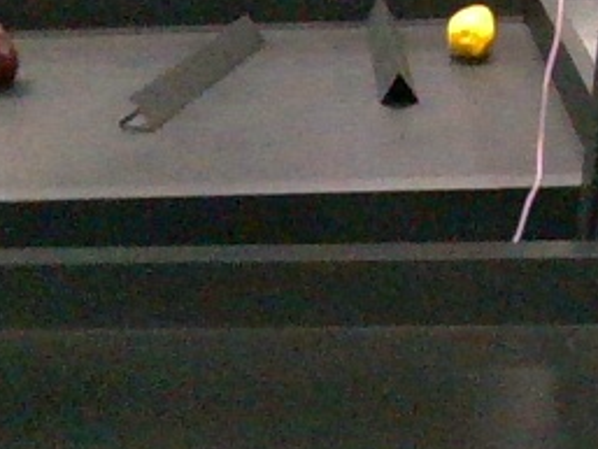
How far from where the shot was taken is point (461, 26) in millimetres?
1319

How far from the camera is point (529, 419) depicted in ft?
2.251

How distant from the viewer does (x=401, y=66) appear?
4.005 feet

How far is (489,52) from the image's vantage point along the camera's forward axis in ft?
4.436
